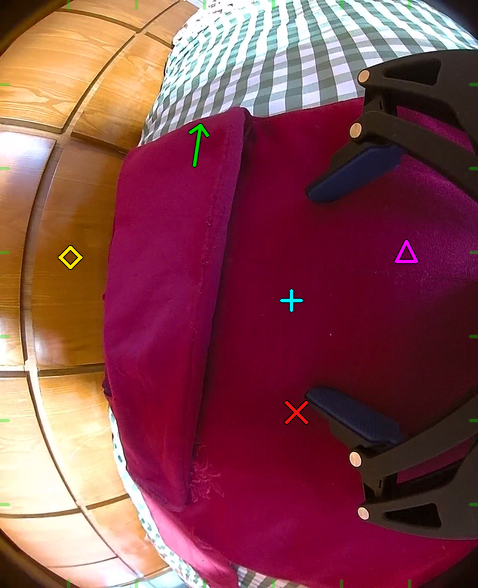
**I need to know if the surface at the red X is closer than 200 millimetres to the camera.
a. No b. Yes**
b

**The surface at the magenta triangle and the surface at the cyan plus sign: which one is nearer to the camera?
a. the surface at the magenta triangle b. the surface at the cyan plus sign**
a

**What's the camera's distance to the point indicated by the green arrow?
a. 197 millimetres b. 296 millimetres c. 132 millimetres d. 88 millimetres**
c

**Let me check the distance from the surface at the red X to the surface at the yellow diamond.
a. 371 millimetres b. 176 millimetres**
a

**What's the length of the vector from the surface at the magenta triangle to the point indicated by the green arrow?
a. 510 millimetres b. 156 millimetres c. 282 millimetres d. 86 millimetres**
b

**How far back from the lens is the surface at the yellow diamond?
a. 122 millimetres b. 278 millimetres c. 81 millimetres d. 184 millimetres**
b

